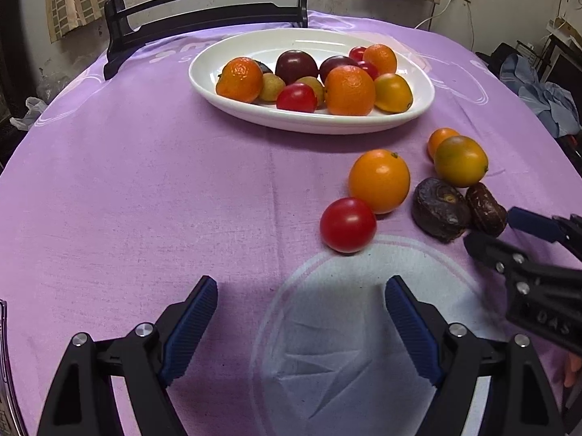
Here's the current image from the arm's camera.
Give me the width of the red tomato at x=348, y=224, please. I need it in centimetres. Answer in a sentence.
The real width of the red tomato at x=348, y=224 is roughly 2.9 centimetres.
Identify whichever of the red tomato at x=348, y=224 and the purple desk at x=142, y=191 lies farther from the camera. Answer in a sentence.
Out of the red tomato at x=348, y=224 and the purple desk at x=142, y=191, the one further from the camera is the purple desk.
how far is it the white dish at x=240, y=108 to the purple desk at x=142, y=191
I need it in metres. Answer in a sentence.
The actual distance between the white dish at x=240, y=108 and the purple desk at x=142, y=191 is close to 0.091 metres.
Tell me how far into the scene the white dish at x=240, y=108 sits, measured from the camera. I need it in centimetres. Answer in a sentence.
The camera is separated from the white dish at x=240, y=108 by 15.6 centimetres.
